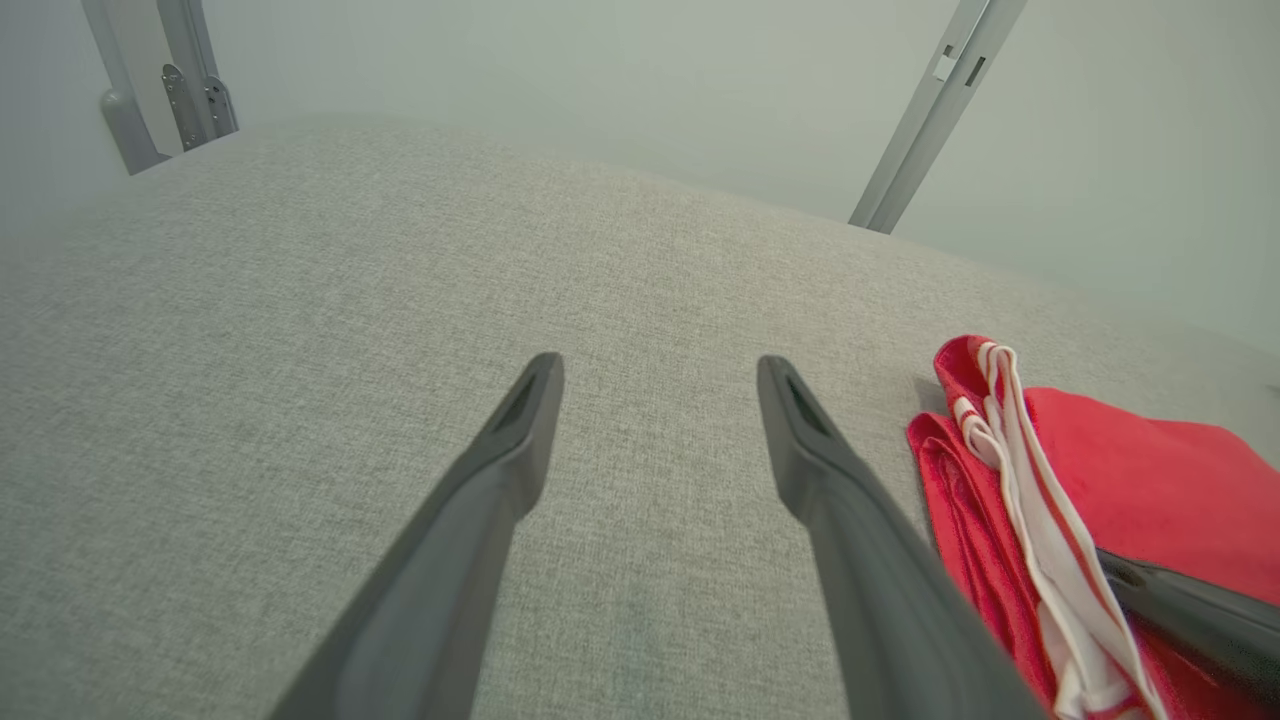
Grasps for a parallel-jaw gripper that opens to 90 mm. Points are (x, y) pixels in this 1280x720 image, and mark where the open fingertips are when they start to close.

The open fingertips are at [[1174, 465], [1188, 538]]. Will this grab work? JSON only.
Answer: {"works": false, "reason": "misses"}

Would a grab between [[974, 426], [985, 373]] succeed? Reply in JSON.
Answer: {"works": true}

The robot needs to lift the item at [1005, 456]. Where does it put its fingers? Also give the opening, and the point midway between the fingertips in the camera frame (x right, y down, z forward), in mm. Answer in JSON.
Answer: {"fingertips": [[931, 398], [1041, 415]], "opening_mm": 52, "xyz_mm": [152, 27, 210]}

